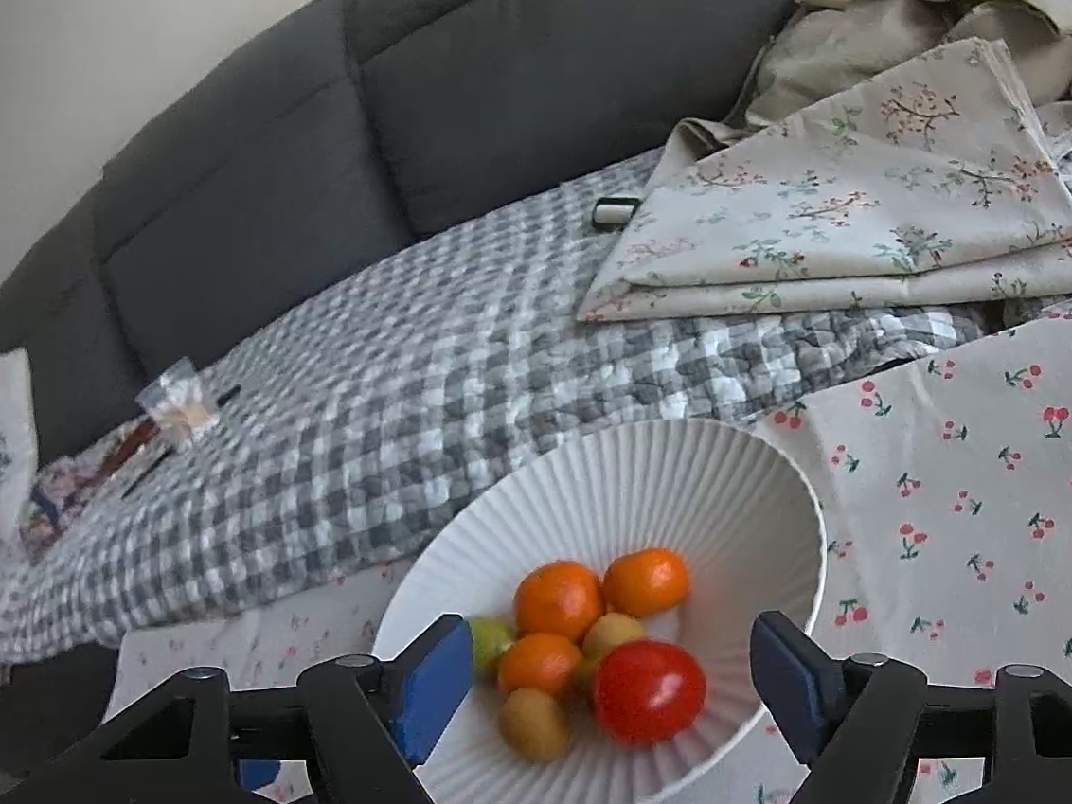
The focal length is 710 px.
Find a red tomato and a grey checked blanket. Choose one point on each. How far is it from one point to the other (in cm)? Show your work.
Red tomato: pixel (651, 686), depth ≈ 22.5 cm
Grey checked blanket: pixel (409, 386), depth ≈ 47.1 cm
Offset across the image ≈ 19.7 cm
Depth offset = 47.1 - 22.5 = 24.6 cm
Total distance = sqrt(offset across the image^2 + depth offset^2) = sqrt(19.7^2 + 24.6^2) = 31.5 cm
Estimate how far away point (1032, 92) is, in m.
0.374
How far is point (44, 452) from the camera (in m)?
1.029
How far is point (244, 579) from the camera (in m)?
0.463
